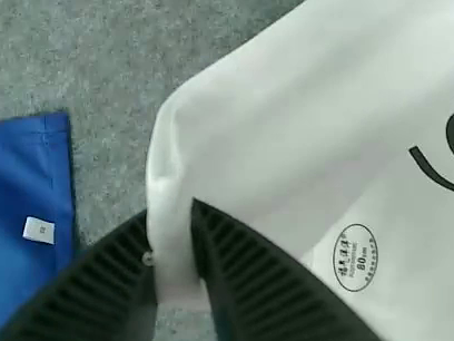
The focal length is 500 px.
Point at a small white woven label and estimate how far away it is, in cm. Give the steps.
Pixel: (38, 230)
Endpoints: (24, 227), (53, 233)
Apparent span = √((53 - 24)² + (233 - 227)²) = 30 px
Physical span ≈ 1.7 cm
Distance from the camera = focal length · physical span / apparent span = 500 · 1.7 / 30 = 28.3 cm
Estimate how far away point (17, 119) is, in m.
0.320
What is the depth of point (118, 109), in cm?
30.8
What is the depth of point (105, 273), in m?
0.100
